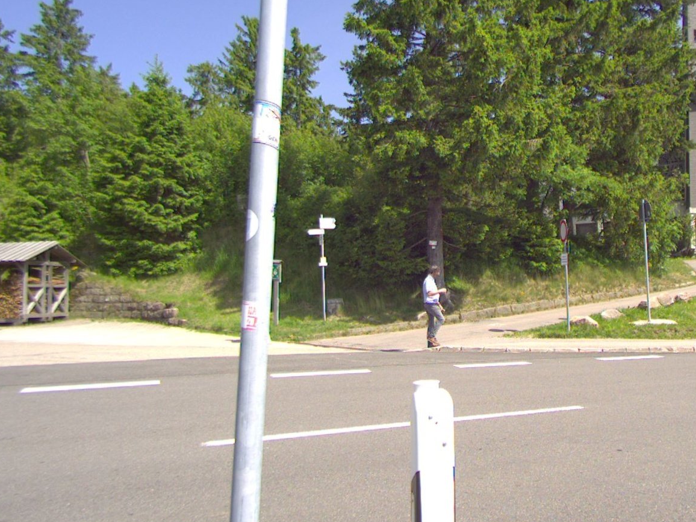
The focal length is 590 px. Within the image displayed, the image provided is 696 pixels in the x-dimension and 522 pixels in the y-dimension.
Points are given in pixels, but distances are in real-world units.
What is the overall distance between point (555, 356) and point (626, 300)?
9.95 m

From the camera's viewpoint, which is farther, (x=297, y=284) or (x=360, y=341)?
(x=297, y=284)

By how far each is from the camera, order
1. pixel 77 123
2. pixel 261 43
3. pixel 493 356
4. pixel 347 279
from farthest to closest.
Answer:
1. pixel 77 123
2. pixel 347 279
3. pixel 493 356
4. pixel 261 43

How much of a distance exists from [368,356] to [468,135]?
833 centimetres

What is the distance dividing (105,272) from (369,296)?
454 inches

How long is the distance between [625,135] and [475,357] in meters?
19.1

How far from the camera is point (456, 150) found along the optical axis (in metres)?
16.0

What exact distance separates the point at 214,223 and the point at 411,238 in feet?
30.8

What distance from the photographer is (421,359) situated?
978 cm

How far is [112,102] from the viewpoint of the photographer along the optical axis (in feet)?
100

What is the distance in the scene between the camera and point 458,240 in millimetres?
22462

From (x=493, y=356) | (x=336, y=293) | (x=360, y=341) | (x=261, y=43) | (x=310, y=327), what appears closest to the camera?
(x=261, y=43)

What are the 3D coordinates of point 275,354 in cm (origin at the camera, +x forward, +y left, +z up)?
(1139, 130, -168)

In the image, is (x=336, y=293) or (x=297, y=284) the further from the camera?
(x=297, y=284)

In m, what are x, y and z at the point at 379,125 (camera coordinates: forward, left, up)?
(17.30, -0.95, 3.79)

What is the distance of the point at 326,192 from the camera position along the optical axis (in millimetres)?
26524

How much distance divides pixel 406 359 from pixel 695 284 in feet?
53.4

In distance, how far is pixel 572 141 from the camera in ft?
64.3

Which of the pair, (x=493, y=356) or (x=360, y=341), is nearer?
(x=493, y=356)

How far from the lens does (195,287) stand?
23476 millimetres

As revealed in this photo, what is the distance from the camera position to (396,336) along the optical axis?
15.5 m

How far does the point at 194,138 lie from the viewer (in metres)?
27.9

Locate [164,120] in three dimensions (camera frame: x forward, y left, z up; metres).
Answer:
(26.09, 7.45, 5.61)
